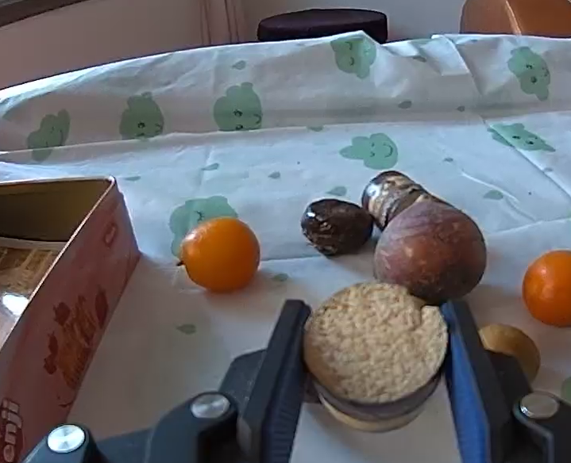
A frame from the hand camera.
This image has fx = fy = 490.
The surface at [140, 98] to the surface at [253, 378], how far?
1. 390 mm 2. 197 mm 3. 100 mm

1

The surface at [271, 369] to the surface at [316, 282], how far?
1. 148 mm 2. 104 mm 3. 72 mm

1

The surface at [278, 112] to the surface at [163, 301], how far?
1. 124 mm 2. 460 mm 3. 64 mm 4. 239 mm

4

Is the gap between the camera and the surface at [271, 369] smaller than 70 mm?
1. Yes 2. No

2

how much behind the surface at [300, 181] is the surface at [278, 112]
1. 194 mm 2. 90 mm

2

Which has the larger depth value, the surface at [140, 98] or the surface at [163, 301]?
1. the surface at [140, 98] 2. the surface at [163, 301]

1

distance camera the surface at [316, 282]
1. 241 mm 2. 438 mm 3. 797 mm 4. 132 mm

1

